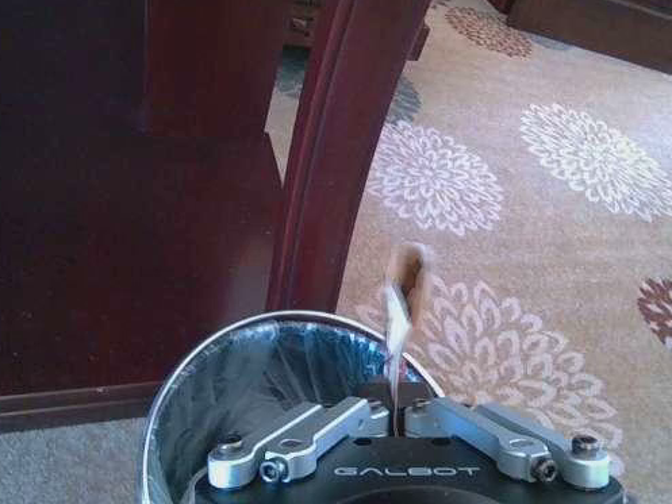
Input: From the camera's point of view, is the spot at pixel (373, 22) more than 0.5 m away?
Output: no
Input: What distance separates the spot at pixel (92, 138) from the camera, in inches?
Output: about 29.7 in
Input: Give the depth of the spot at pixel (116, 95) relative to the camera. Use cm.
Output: about 74.2 cm
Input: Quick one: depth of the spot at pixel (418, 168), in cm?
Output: about 104.5 cm
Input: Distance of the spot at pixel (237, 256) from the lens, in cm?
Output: about 69.8 cm
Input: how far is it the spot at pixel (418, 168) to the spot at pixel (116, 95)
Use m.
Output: about 0.554 m
